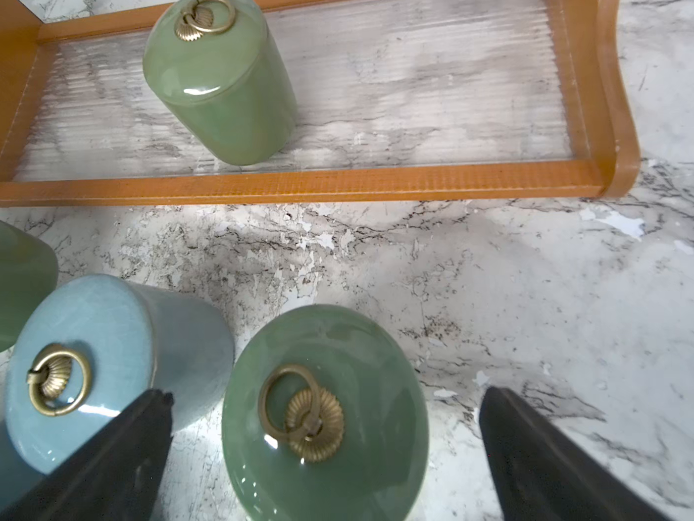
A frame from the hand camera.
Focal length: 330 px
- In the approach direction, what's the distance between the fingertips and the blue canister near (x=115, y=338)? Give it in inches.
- Around 1.7 inches.
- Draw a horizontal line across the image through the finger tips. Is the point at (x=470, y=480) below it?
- Yes.
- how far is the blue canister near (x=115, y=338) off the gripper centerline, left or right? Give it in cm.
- Left by 8.7 centimeters.
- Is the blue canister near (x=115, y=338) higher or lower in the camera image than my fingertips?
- Higher.
